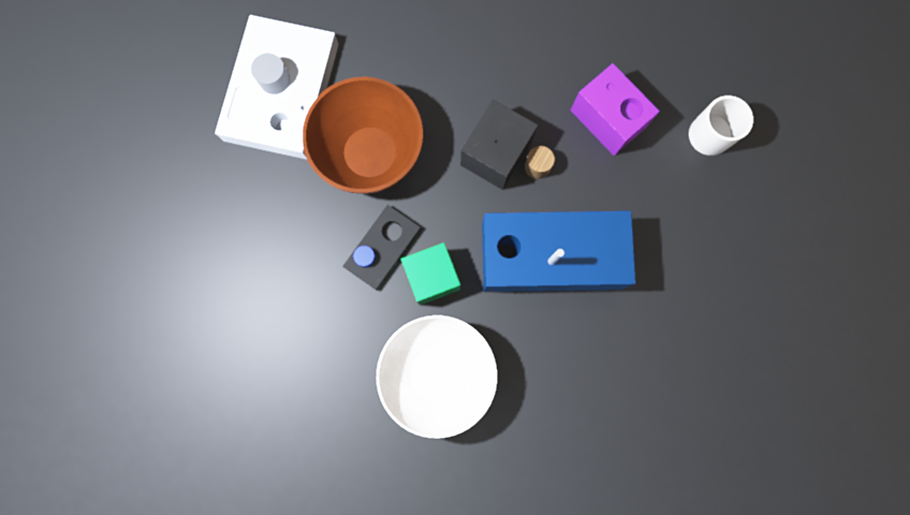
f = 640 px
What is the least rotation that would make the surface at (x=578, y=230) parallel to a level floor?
0 degrees
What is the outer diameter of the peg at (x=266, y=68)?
1.7 inches
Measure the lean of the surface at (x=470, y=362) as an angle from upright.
47 degrees
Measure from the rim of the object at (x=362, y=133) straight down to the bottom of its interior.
2.9 inches
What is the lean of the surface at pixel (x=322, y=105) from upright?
16 degrees
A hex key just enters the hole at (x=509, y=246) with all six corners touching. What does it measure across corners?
1.2 inches
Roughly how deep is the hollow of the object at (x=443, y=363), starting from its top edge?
2.4 inches
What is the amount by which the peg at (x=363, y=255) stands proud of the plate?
0.6 inches
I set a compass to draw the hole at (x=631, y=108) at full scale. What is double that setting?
1.2 inches
